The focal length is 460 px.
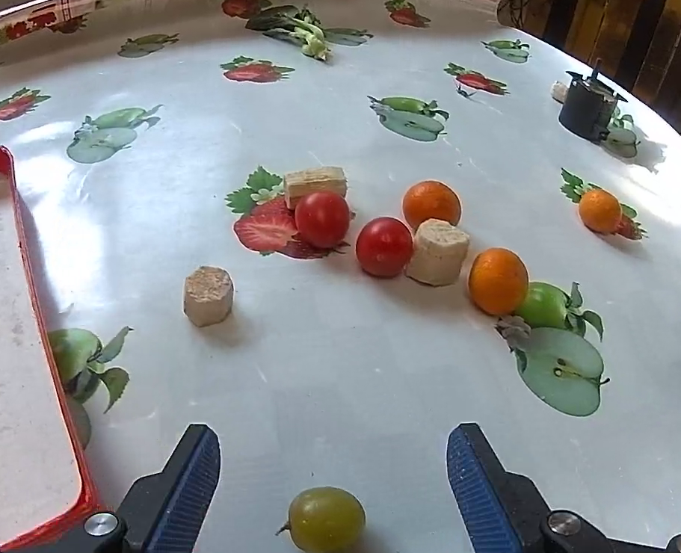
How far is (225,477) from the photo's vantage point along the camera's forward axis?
0.547 feet

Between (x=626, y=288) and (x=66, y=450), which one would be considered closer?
(x=66, y=450)

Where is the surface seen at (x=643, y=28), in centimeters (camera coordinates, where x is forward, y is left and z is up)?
(112.4, -100.2, 84.8)

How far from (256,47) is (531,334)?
18.42 inches

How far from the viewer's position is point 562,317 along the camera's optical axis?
0.823 feet

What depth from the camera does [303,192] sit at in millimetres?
272

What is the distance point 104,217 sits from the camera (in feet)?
0.879

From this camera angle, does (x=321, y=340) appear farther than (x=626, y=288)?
No

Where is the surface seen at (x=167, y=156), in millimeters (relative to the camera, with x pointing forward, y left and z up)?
(321, 129, 92)

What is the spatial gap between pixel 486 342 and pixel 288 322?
10.3 cm

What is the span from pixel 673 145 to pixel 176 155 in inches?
20.21

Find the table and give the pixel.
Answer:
(356, 391)

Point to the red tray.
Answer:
(19, 242)

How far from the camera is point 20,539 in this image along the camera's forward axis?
0.106 meters

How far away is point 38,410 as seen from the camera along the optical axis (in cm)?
16.9

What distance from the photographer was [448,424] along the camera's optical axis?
0.195 m

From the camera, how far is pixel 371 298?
0.243 m

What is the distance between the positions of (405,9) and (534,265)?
0.606 meters

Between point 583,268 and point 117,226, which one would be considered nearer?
point 117,226
